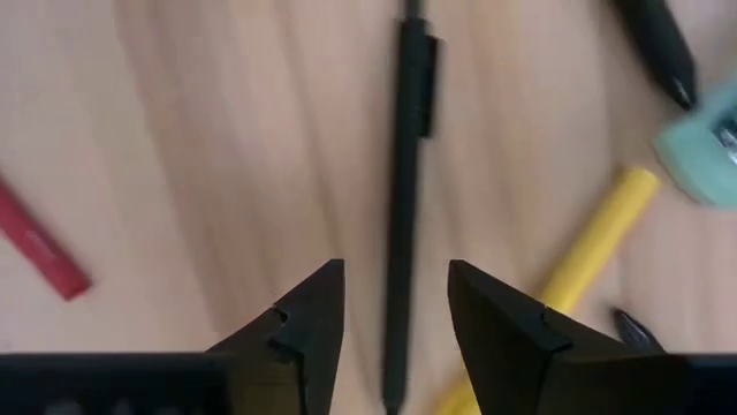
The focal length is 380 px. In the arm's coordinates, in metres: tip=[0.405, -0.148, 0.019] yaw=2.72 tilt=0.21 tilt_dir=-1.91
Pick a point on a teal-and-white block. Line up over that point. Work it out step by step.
Teal-and-white block: at (707, 137)
Spot straight below the gripper: (396, 258)
Offset right in the picture ≈ 0.092 m
Offset up in the picture ≈ 0.040 m
Picture right, in the arm's axes = (cos(yaw), sin(yaw)) = (cos(2.72), sin(2.72)) = (-0.912, 0.409)
Picture up, in the arm's axes = (-sin(yaw), cos(yaw)) = (-0.409, -0.912)
Move = offset right * picture right + offset up * picture up = 0.092 * (-0.912, 0.409) + 0.040 * (-0.409, -0.912) = (-0.100, 0.001) m
Target = tip + move = (0.405, -0.148) + (-0.100, 0.001) = (0.305, -0.147) m
Length of the move = sqrt((-0.100)^2 + 0.001^2) = 0.100 m
Lined up before moving (within 0.02 m)? 0.100 >= 0.02, so no
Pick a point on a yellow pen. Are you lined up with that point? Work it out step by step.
Yellow pen: at (599, 242)
Spot straight below the gripper: (396, 258)
Offset right in the picture ≈ 0.066 m
Offset up in the picture ≈ 0.007 m
Picture right, in the arm's axes = (cos(yaw), sin(yaw)) = (cos(2.72), sin(2.72)) = (-0.912, 0.409)
Picture up, in the arm's axes = (-sin(yaw), cos(yaw)) = (-0.409, -0.912)
Move = offset right * picture right + offset up * picture up = 0.066 * (-0.912, 0.409) + 0.007 * (-0.409, -0.912) = (-0.063, 0.021) m
Target = tip + move = (0.405, -0.148) + (-0.063, 0.021) = (0.342, -0.127) m
Length of the move = sqrt((-0.063)^2 + 0.021^2) = 0.066 m
Lined up (within 0.02 m)? 0.066 >= 0.02, so no
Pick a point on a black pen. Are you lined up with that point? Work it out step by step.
Black pen: at (409, 173)
Spot straight below the gripper: (396, 258)
Offset right in the picture ≈ 0.003 m
Offset up in the picture ≈ 0.029 m
Picture right, in the arm's axes = (cos(yaw), sin(yaw)) = (cos(2.72), sin(2.72)) = (-0.912, 0.409)
Picture up, in the arm's axes = (-sin(yaw), cos(yaw)) = (-0.409, -0.912)
Move = offset right * picture right + offset up * picture up = 0.003 * (-0.912, 0.409) + 0.029 * (-0.409, -0.912) = (-0.015, -0.025) m
Target = tip + move = (0.405, -0.148) + (-0.015, -0.025) = (0.390, -0.173) m
Length of the move = sqrt((-0.015)^2 + (-0.025)^2) = 0.029 m
Lined up (within 0.02 m)? 0.029 >= 0.02, so no
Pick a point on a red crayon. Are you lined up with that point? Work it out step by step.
Red crayon: at (40, 248)
Spot straight below the gripper: (396, 258)
Offset right in the picture ≈ -0.121 m
Offset up in the picture ≈ 0.003 m
Picture right, in the arm's axes = (cos(yaw), sin(yaw)) = (cos(2.72), sin(2.72)) = (-0.912, 0.409)
Picture up, in the arm's axes = (-sin(yaw), cos(yaw)) = (-0.409, -0.912)
Move = offset right * picture right + offset up * picture up = -0.121 * (-0.912, 0.409) + 0.003 * (-0.409, -0.912) = (0.109, -0.052) m
Target = tip + move = (0.405, -0.148) + (0.109, -0.052) = (0.514, -0.200) m
Length of the move = sqrt(0.109^2 + (-0.052)^2) = 0.121 m
Lined up (within 0.02 m)? 0.121 >= 0.02, so no
